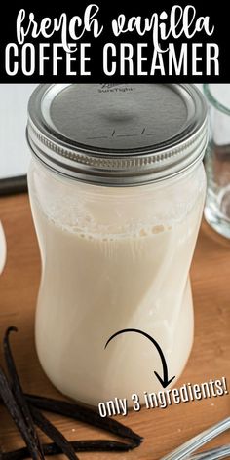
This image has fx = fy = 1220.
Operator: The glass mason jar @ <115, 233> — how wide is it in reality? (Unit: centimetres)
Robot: From the image, the width of the glass mason jar @ <115, 233> is estimated at 8.3 cm.
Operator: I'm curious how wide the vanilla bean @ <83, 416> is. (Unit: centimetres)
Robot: The real-world width of the vanilla bean @ <83, 416> is close to 0.8 cm.
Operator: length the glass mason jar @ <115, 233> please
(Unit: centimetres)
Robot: A ruler laid along the glass mason jar @ <115, 233> would read about 16.1 cm.
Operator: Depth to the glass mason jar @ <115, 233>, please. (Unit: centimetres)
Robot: From the lens, the glass mason jar @ <115, 233> is about 61.3 cm away.
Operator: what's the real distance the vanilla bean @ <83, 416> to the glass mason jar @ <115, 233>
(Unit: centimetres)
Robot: distance from the vanilla bean @ <83, 416> to the glass mason jar @ <115, 233> is roughly 13.2 cm
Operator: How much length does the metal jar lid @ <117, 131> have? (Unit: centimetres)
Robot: End to end, the metal jar lid @ <117, 131> spans about 8.9 cm.
